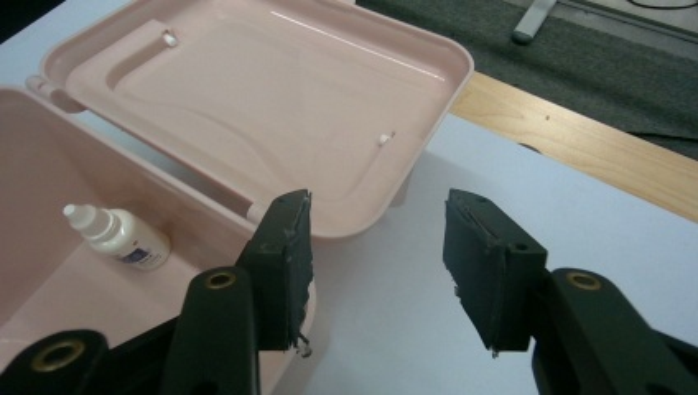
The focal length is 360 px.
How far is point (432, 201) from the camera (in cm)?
28.5
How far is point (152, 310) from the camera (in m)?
0.255
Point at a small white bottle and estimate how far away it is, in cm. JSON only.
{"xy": [119, 236], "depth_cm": 22.3}
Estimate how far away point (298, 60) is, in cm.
24.2
